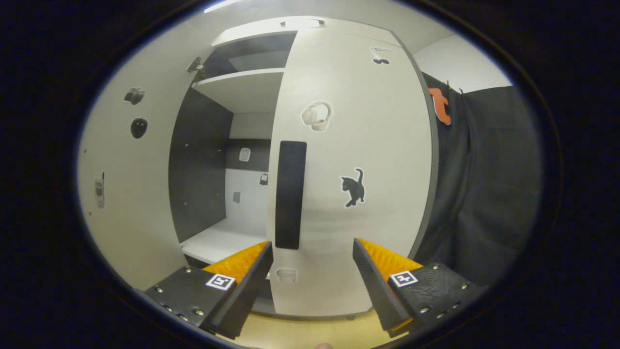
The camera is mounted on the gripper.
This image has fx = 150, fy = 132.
the headphone sticker at (316, 115) is the destination; in depth from the camera, the tall white cabinet at (232, 97) goes closer
If the robot picked up the tall white cabinet at (232, 97), it would carry it to the cat sticker at (353, 187) by moving it to the right in the frame.
the long black handle is the destination; in depth from the camera, the tall white cabinet at (232, 97) goes closer
